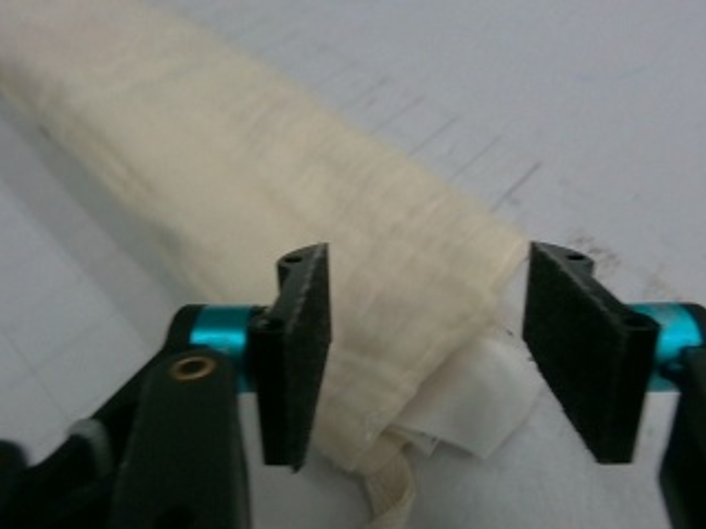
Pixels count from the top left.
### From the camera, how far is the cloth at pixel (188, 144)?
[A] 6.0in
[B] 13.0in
A

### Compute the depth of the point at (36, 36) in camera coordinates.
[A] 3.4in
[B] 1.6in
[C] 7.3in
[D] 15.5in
C

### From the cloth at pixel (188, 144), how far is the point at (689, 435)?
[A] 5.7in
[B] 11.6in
A

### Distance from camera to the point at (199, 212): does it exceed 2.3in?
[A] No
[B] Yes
B

